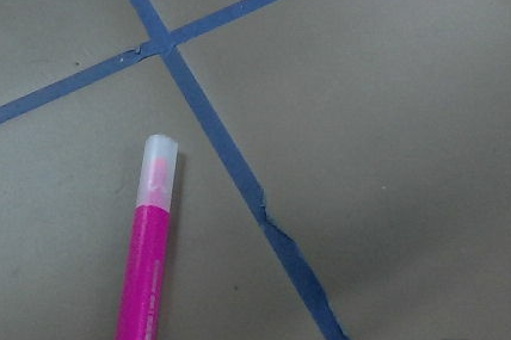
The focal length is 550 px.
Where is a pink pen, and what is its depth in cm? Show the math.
Position in the image: (139, 308)
Endpoints: (123, 289), (160, 293)
Size in the image = sqrt((160 - 123)^2 + (293 - 289)^2) = 37 px
Actual size: about 1.5 cm
Distance = focal length * actual size / size in the image = 550 * 1.5 / 37 = 22.3 cm
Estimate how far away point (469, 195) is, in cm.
24.5
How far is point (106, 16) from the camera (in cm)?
30.8
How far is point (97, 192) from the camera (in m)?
0.259
